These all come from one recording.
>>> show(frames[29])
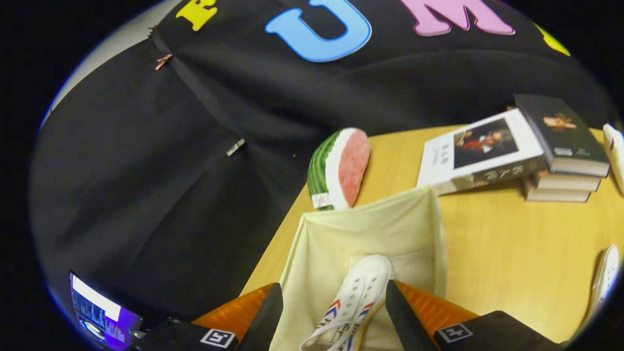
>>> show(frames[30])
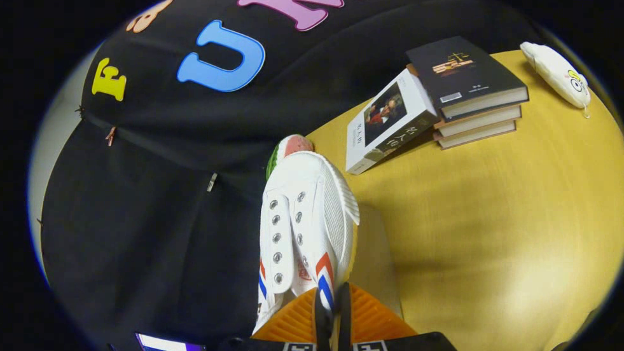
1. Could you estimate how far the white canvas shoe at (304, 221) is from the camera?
15.0cm
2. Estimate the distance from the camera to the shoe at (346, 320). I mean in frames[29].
25.1cm
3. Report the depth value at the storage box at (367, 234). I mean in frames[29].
30.0cm
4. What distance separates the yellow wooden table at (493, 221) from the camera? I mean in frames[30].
22.3cm
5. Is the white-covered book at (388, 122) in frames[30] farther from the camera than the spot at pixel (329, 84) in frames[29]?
No
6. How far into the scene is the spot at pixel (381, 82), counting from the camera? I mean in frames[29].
60.5cm
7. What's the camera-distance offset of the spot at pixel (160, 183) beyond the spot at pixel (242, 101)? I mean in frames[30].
12.4cm
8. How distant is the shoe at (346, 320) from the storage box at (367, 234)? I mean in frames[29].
16.9cm
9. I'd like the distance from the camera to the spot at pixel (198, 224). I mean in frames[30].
92.6cm
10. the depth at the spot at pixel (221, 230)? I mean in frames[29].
84.9cm
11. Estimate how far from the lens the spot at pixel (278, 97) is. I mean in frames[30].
75.1cm
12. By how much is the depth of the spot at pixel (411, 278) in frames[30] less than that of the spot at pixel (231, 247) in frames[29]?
57.0cm
